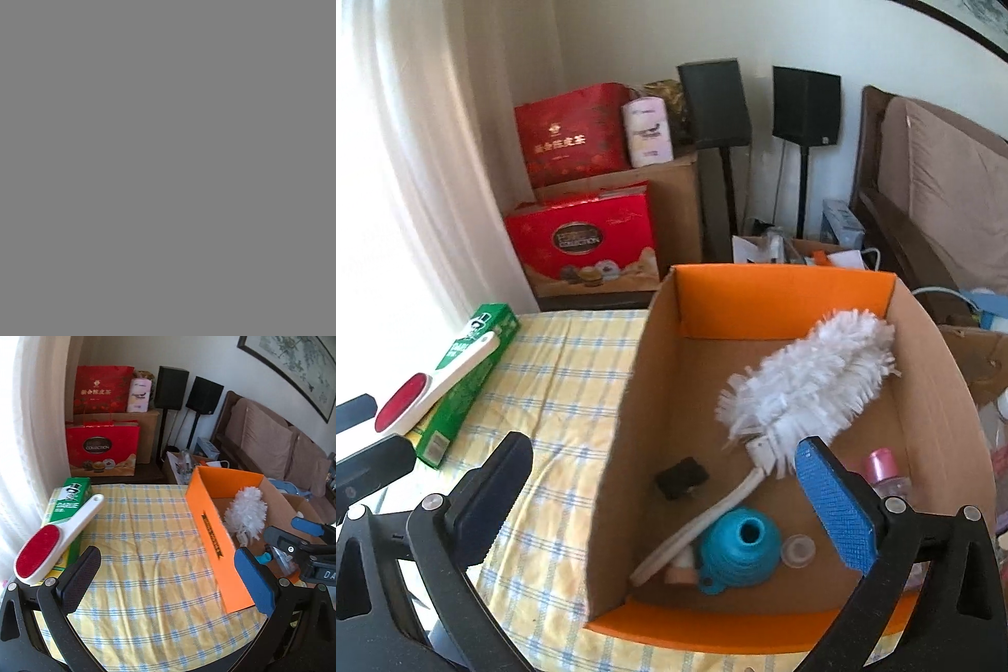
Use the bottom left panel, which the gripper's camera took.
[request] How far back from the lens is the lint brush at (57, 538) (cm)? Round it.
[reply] 18 centimeters.
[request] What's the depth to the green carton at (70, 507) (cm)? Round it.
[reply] Approximately 25 centimeters.
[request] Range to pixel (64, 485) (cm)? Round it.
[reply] That's 28 centimeters.
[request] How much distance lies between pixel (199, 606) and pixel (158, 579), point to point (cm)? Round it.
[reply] roughly 8 centimeters
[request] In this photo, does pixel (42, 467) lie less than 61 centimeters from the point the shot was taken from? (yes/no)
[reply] Yes.
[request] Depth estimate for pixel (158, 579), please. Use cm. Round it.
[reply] Roughly 24 centimeters.
